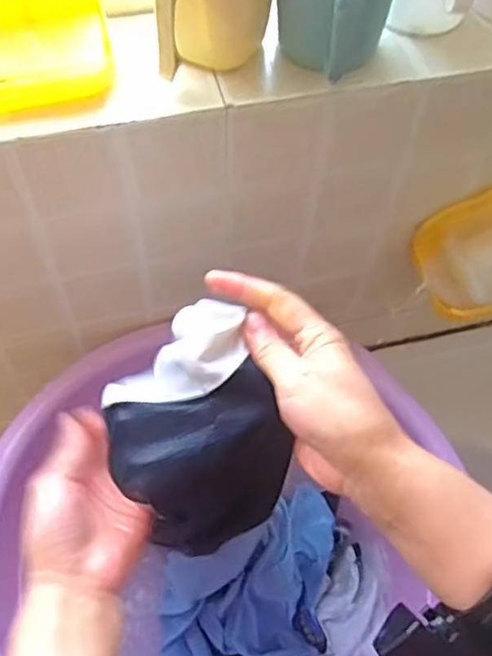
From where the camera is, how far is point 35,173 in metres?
0.445

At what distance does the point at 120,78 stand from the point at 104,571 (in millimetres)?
330

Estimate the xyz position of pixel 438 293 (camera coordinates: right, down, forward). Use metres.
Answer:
(0.180, -0.033, 0.597)

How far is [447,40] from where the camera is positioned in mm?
488

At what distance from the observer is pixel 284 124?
46.3cm

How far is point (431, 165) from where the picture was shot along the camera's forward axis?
54.6 centimetres

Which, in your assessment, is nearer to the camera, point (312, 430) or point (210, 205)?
point (312, 430)

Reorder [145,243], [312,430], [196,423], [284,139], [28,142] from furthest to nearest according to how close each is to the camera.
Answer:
[145,243], [284,139], [28,142], [196,423], [312,430]

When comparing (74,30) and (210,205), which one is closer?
(74,30)

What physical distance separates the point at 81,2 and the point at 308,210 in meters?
0.235

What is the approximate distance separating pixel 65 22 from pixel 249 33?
13.2 centimetres

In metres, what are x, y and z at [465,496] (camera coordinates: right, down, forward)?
(0.115, 0.088, 0.333)

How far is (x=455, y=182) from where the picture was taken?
57.2cm

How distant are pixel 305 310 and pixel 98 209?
0.203 metres

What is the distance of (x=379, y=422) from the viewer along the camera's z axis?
0.337 m

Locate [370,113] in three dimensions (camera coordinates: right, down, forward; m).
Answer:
(0.093, -0.161, 0.481)

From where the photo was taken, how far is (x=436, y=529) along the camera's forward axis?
32.9cm

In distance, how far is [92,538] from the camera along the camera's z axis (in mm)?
402

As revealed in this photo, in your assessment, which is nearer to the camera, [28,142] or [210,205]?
[28,142]

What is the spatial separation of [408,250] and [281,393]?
338 mm

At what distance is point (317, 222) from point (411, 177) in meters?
0.088

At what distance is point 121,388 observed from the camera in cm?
39.5

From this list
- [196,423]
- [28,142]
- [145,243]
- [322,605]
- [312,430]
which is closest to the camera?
[312,430]
